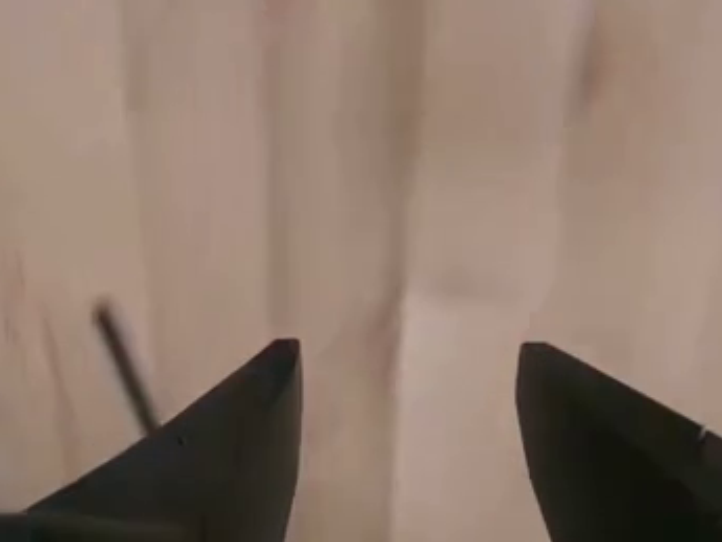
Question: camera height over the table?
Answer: about 8.2 inches

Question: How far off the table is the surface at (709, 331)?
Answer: about 0.0 inches

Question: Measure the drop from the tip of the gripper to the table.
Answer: about 4.5 inches

